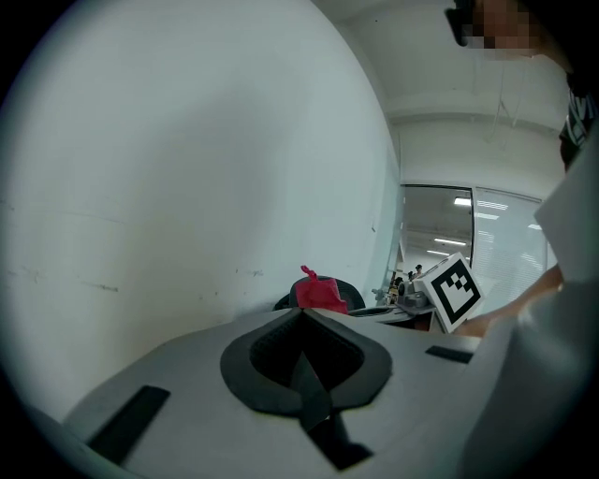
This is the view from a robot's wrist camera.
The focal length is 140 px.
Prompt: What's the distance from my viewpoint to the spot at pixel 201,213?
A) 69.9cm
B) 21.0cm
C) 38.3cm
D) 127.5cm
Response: B)

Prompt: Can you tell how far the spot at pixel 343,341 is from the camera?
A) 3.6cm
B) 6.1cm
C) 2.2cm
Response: B)

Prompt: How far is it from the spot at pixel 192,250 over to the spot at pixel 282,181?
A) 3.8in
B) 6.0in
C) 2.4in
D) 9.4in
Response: D)

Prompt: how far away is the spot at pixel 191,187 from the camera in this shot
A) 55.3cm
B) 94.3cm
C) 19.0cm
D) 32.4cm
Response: C)

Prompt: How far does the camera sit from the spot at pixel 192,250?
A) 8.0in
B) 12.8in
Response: A)

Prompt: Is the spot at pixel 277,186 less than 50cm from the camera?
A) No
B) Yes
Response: B)

